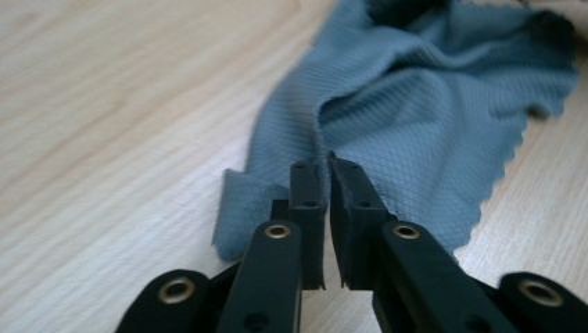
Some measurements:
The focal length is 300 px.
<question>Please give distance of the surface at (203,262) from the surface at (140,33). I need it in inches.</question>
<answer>Looks like 5.8 inches.</answer>
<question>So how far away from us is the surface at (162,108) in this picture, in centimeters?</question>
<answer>Its depth is about 15.8 centimeters.</answer>
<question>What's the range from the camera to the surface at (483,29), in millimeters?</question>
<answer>Around 185 millimeters.</answer>
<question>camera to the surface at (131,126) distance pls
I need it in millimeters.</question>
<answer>152 millimeters or so.</answer>
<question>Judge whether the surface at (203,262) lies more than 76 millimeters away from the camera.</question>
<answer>Yes</answer>
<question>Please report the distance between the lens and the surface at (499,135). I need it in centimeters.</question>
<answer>It's roughly 16.3 centimeters from the lens.</answer>
